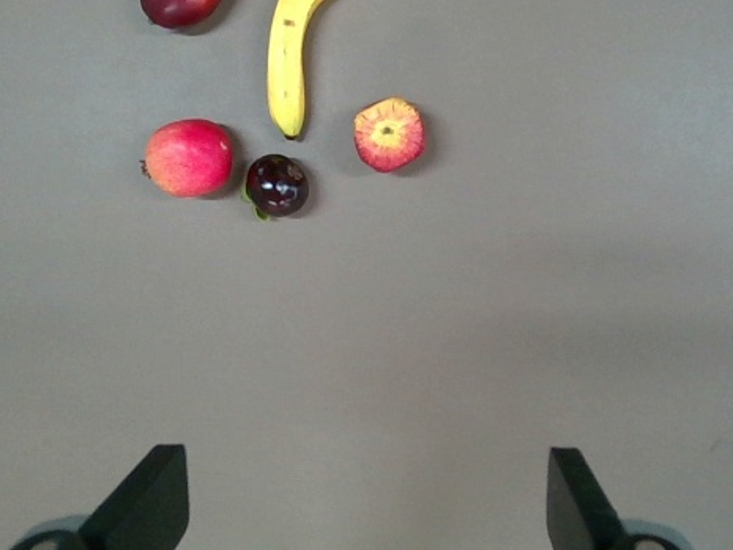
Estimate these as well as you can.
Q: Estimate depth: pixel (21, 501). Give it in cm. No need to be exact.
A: 72cm
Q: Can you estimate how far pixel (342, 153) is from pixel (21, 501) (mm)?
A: 536mm
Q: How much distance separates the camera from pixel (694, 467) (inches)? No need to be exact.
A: 25in
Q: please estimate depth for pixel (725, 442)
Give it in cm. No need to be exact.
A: 63cm
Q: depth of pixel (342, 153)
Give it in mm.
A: 619mm
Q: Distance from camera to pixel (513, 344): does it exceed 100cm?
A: No
